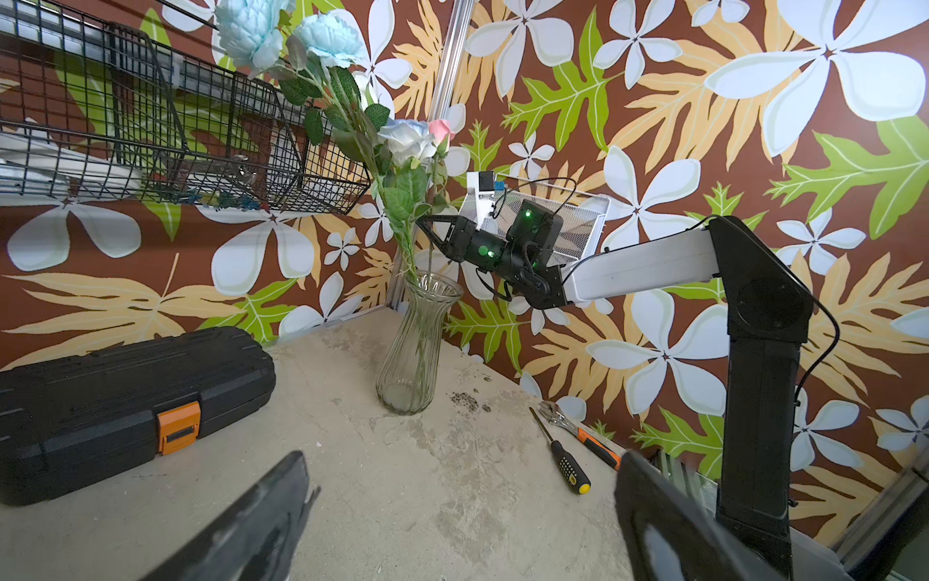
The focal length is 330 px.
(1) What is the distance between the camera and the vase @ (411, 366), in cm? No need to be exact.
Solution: 53
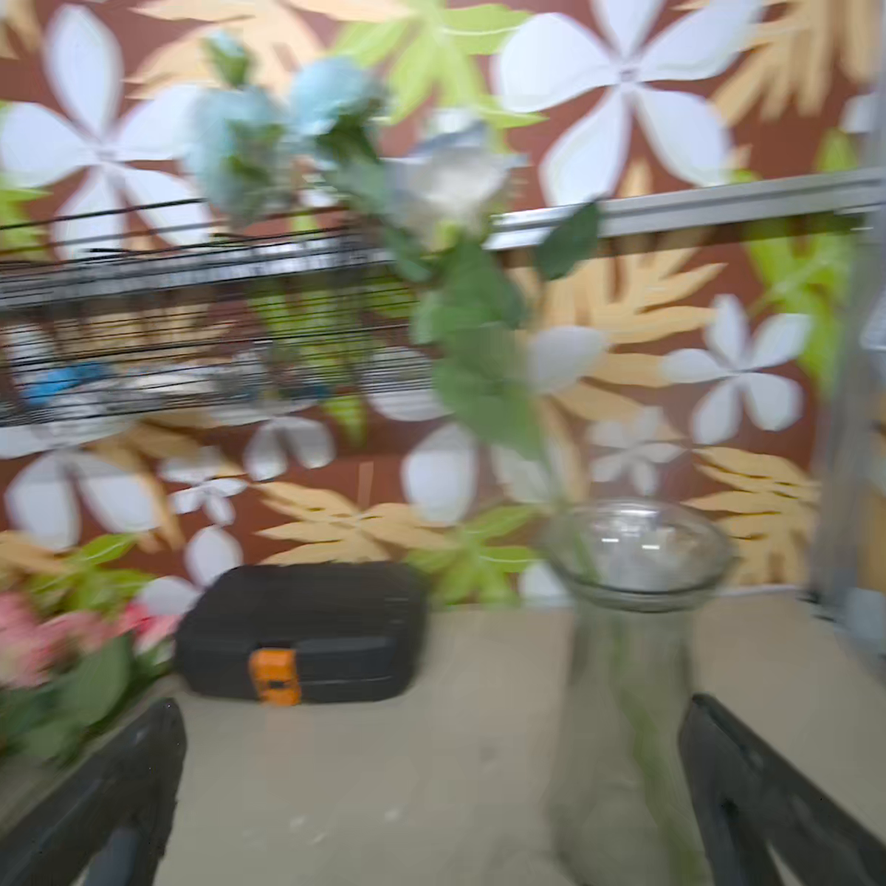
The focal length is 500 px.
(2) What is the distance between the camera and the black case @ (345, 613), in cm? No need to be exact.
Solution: 48
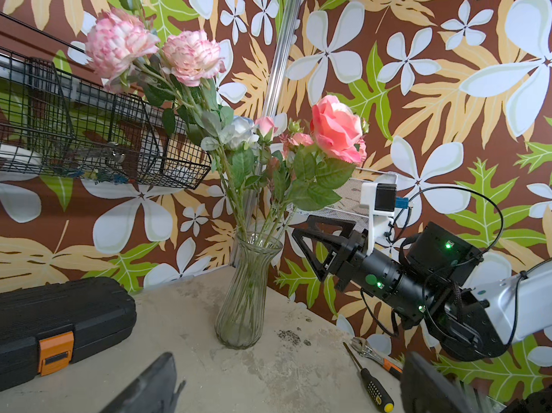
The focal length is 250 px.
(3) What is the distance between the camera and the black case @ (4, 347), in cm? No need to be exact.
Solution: 32
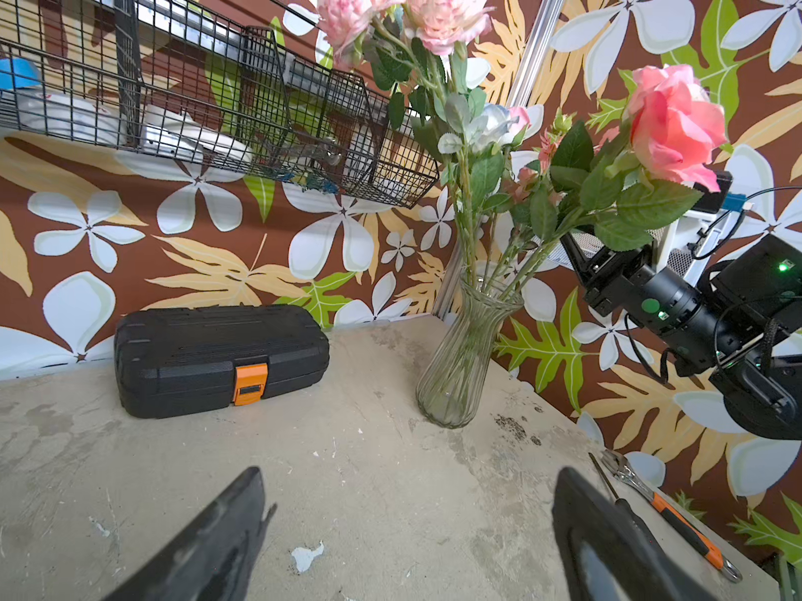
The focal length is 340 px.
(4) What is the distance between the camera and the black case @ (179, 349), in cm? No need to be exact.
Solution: 39
